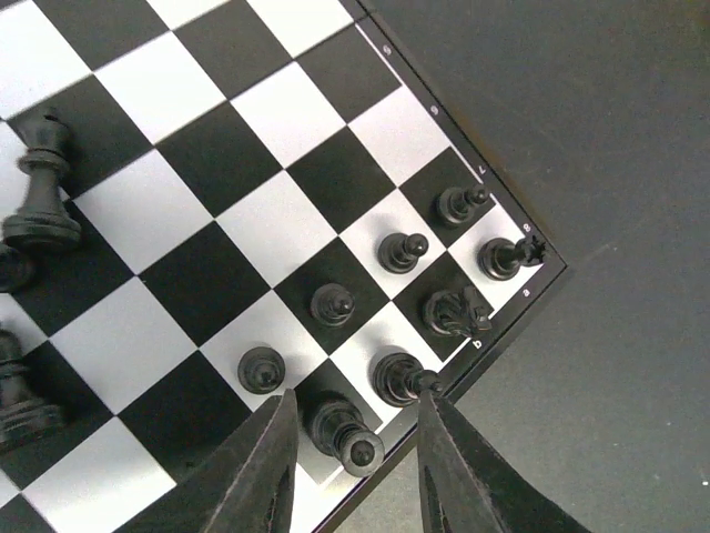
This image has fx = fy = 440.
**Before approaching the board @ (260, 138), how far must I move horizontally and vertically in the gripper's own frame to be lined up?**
left 0.038 meters, up 0.046 meters

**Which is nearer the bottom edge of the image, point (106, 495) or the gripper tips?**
point (106, 495)

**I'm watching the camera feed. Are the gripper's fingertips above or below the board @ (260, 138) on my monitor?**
below

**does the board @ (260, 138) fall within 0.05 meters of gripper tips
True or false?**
false

